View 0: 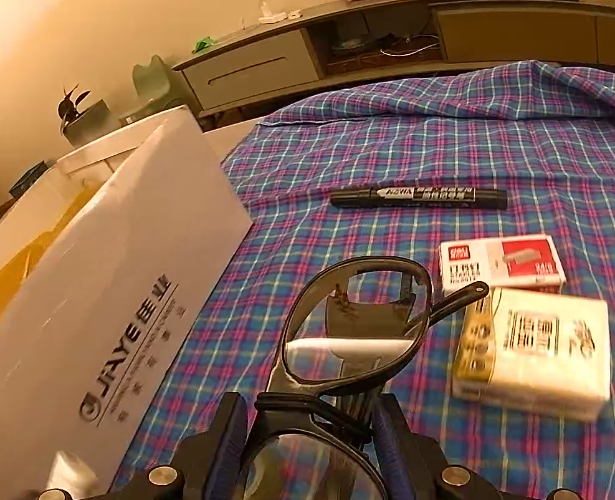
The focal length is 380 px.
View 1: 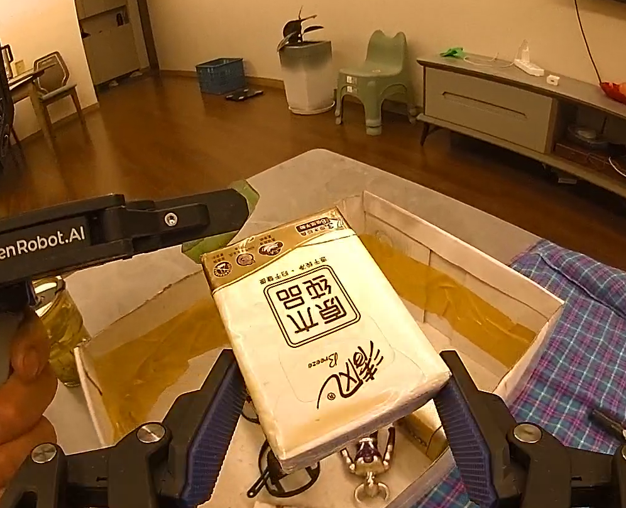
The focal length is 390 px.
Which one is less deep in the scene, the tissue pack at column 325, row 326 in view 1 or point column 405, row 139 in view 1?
The tissue pack at column 325, row 326 in view 1
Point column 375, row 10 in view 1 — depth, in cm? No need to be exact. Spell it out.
One hundred eighty-seven centimetres
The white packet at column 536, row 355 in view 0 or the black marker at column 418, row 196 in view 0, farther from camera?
The black marker
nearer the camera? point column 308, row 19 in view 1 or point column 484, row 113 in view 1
Point column 484, row 113 in view 1
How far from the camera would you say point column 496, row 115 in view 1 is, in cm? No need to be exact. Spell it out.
One hundred thirty-seven centimetres
